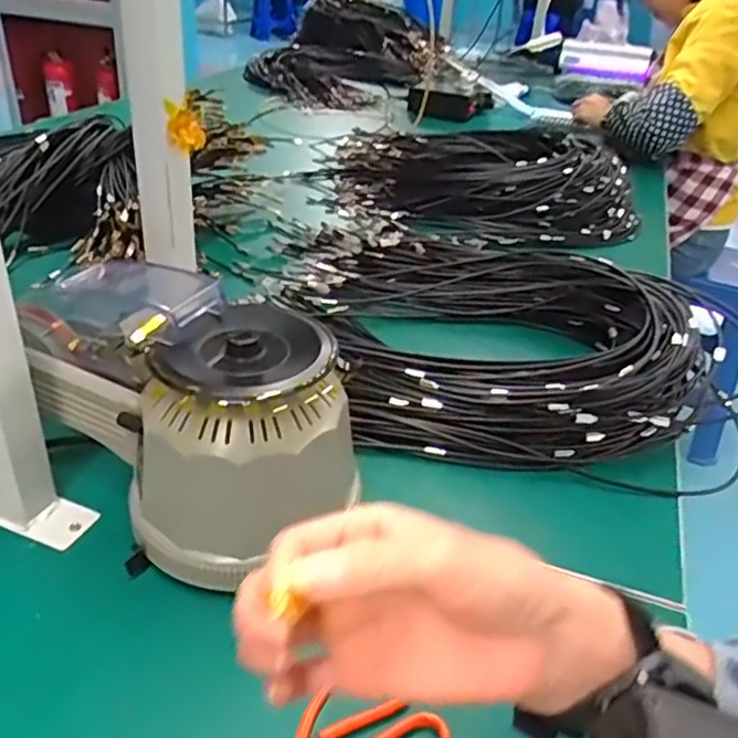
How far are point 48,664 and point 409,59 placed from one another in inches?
82.16

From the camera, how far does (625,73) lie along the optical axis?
2141mm

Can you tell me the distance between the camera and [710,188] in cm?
153.2

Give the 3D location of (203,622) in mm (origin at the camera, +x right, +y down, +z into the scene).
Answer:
(-102, 157, 426)

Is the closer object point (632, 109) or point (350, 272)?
point (350, 272)

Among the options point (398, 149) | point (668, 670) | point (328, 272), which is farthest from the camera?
point (398, 149)

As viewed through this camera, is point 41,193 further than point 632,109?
No

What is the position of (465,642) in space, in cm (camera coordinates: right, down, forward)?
(3.7, 10.3, 26.0)

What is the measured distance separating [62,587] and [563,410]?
0.40 metres

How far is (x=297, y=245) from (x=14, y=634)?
0.64 m

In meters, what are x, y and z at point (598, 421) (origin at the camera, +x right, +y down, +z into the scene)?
(0.191, 0.044, 0.573)

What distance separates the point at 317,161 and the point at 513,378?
0.86 metres

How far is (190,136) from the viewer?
0.52 metres

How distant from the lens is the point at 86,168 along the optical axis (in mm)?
914

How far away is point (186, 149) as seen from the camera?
0.53 meters

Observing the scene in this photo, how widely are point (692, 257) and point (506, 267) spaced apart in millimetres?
1032

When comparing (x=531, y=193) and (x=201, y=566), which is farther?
(x=531, y=193)

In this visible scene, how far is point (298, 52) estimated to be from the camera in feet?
6.96

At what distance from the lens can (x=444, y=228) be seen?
3.410ft

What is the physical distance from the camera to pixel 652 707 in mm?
233

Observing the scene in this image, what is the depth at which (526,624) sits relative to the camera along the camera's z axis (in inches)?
9.96

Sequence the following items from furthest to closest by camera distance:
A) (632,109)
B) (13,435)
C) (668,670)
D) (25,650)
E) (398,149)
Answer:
(632,109) > (398,149) > (13,435) > (25,650) > (668,670)

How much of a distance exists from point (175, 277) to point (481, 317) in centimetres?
43.6
